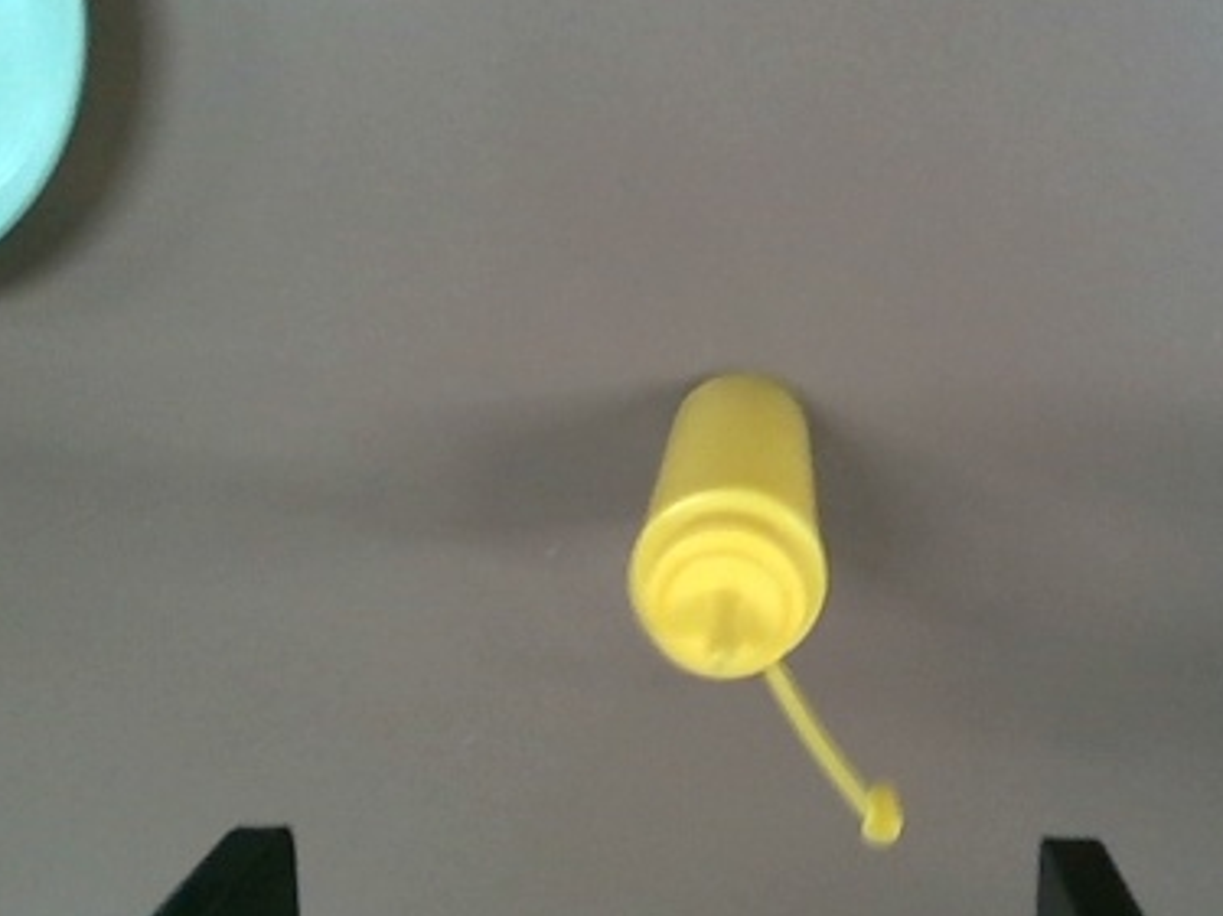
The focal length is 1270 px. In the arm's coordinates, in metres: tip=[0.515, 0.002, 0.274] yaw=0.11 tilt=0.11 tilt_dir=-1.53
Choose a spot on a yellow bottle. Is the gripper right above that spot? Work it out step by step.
Yellow bottle: pixel (732, 516)
Going straight down, the gripper lands at: (714, 527)
Gap right in the image ≈ 0.004 m
Gap up in the image ≈ 0.001 m
Image right, in the arm's axes = (cos(yaw), sin(yaw)) = (cos(0.11), sin(0.11)) = (0.994, 0.110)
Image up, in the arm's axes = (-sin(yaw), cos(yaw)) = (-0.110, 0.994)
Move = gap right × image right + gap up × image up = 0.004 × (0.994, 0.110) + 0.001 × (-0.110, 0.994) = (0.004, 0.001) m
Target = tip + move = (0.515, 0.002) + (0.004, 0.001) = (0.519, 0.003) m
Length of the move = √(0.004² + 0.001²) = 0.004 m
Lined up (within 0.02 m)? 0.004 < 0.02, so yes
